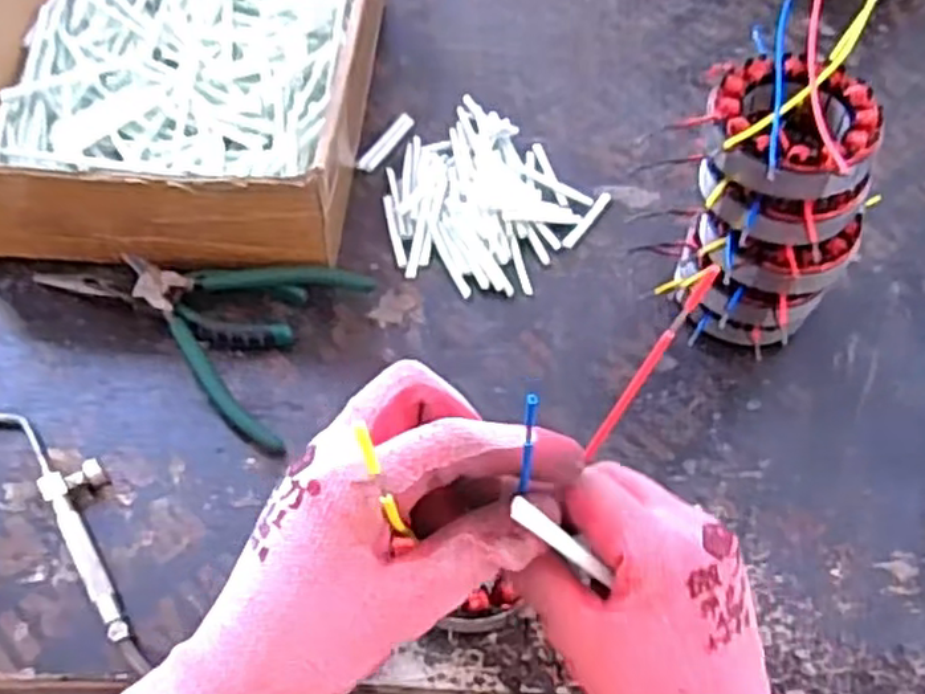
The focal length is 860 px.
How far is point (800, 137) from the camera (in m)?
0.425
